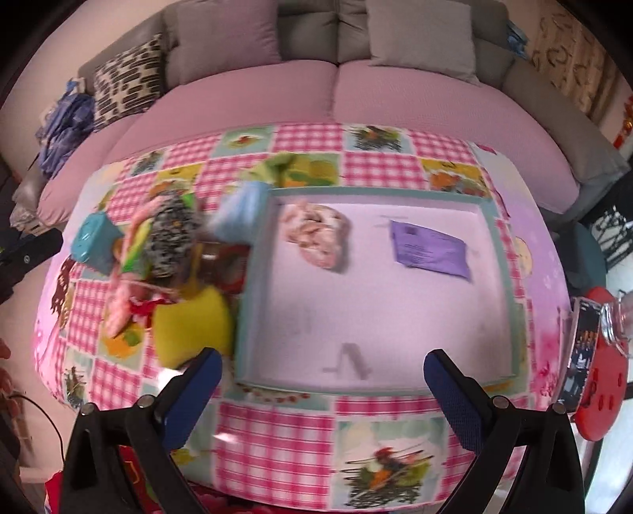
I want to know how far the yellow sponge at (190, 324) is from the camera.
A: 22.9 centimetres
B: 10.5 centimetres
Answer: A
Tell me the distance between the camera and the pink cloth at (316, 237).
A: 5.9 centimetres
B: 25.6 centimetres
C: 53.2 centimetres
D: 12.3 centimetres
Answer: B
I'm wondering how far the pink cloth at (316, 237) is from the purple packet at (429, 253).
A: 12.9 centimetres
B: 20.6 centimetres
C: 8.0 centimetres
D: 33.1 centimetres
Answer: A
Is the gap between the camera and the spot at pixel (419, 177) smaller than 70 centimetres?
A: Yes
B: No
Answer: A
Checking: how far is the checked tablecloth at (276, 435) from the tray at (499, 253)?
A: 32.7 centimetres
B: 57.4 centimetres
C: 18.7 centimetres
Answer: A
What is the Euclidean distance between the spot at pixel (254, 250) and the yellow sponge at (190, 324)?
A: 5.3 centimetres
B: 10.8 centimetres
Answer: B
